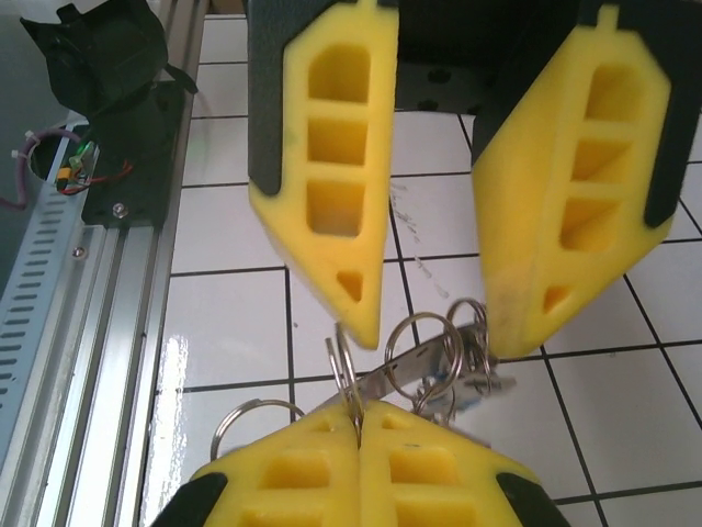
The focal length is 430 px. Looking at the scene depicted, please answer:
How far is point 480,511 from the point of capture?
0.184ft

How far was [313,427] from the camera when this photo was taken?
3.09 inches

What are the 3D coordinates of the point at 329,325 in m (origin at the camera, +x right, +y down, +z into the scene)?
(-0.017, 0.046, 0.347)

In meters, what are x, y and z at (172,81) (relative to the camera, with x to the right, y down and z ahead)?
(-0.200, -0.209, 0.482)

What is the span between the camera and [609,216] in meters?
0.084

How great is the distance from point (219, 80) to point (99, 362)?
345 mm

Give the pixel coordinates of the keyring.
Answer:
[349,373]

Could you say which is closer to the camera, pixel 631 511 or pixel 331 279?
pixel 331 279

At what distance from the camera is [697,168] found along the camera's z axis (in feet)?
1.521

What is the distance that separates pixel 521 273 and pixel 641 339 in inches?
13.34

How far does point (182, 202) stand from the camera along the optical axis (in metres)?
0.406

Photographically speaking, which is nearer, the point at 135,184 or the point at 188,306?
the point at 188,306

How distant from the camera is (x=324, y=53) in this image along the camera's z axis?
0.076 metres

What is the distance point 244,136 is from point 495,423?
36.2 cm

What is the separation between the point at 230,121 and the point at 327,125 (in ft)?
1.414

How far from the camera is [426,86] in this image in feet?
0.403

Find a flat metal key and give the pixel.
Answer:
[411, 362]

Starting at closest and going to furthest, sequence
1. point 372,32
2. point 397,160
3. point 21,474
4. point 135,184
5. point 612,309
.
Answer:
point 372,32 < point 21,474 < point 612,309 < point 135,184 < point 397,160

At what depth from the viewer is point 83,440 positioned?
0.294 m
